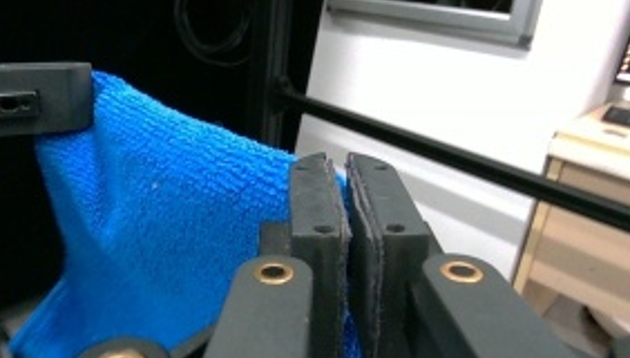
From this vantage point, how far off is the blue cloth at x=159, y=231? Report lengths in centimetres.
15.5 cm
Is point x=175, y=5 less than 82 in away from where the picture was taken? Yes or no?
Yes
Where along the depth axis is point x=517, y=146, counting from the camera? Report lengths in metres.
1.238 m
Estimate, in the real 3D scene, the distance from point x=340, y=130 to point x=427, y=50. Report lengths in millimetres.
416 mm
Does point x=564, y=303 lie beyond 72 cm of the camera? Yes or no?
Yes
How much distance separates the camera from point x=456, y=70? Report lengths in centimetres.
128.7 cm
